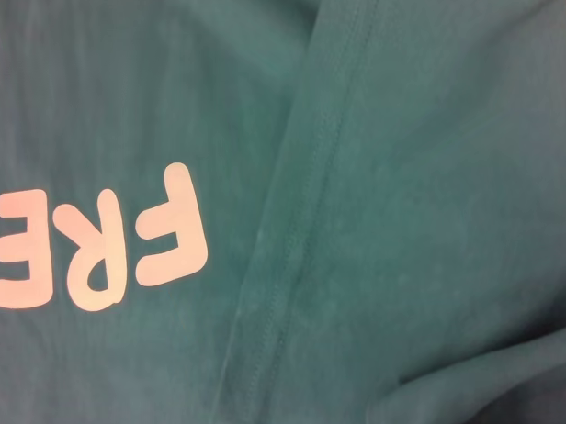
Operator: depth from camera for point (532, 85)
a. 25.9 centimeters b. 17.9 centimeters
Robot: b.
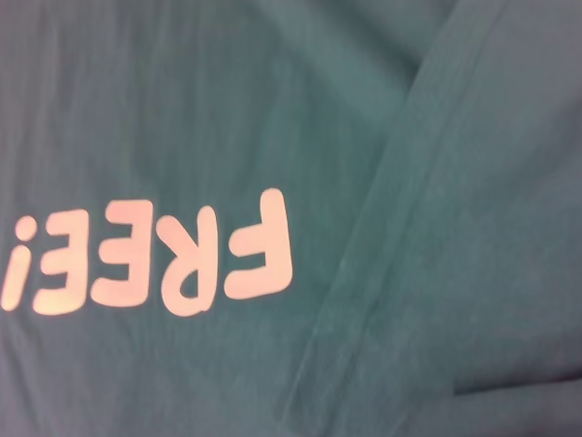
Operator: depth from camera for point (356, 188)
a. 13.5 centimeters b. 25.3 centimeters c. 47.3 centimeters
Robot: b.
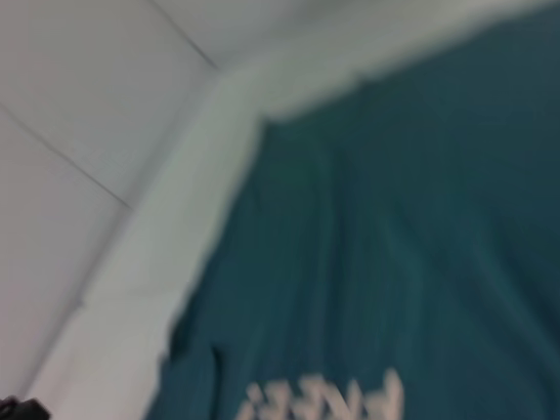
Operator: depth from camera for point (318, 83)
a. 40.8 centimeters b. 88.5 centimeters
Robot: b.
